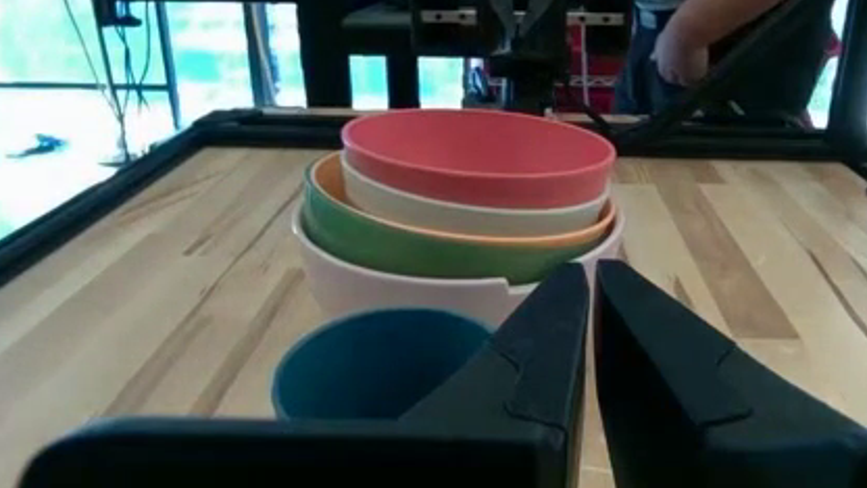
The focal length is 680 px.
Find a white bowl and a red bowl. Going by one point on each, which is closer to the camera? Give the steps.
White bowl: pixel (386, 203), depth ≈ 31.3 cm
Red bowl: pixel (484, 157), depth ≈ 43.0 cm
Comparison: 31.3 < 43.0
Closer to the camera: white bowl
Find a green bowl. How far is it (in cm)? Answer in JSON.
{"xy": [378, 245], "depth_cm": 30.7}
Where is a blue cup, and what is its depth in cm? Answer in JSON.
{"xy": [374, 361], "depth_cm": 25.1}
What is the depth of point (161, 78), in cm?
359.6
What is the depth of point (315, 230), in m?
0.33
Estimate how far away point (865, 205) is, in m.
0.65
